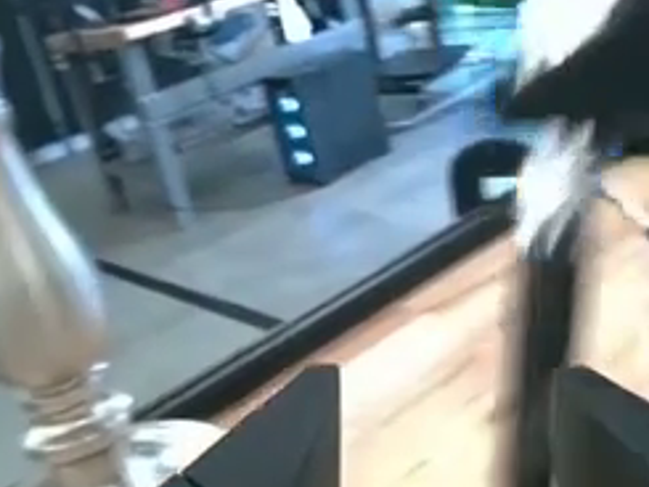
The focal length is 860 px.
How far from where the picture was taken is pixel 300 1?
408.7cm

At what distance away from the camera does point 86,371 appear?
1.217 feet

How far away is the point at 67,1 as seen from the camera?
3.846 meters

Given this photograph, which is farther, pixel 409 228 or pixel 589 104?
pixel 409 228

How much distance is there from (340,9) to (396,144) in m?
0.716

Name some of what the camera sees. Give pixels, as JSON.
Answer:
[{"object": "fluffy-headed makeup brush", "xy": [523, 358]}]

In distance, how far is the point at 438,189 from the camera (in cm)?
343.3

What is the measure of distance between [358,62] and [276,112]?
0.451 metres

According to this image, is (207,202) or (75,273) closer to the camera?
(75,273)

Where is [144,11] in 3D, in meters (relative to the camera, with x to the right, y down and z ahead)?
(-0.755, -0.979, 3.691)

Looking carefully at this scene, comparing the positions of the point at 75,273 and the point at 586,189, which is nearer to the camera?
the point at 586,189

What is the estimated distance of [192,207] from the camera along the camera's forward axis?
397.8cm

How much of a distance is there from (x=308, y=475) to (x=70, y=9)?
13.373ft

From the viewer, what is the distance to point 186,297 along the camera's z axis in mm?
2990

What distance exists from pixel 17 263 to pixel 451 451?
0.742 ft

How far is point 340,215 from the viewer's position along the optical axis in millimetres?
3416

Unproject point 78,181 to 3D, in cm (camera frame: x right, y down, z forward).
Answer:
(-132.2, -33.4, 472.4)

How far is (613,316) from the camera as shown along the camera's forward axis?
50.9 cm
